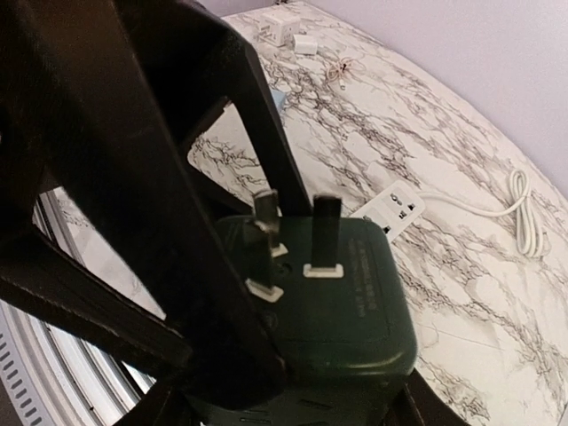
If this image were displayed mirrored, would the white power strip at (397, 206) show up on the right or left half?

left

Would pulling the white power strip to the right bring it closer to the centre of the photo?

no

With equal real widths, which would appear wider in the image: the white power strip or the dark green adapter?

the dark green adapter

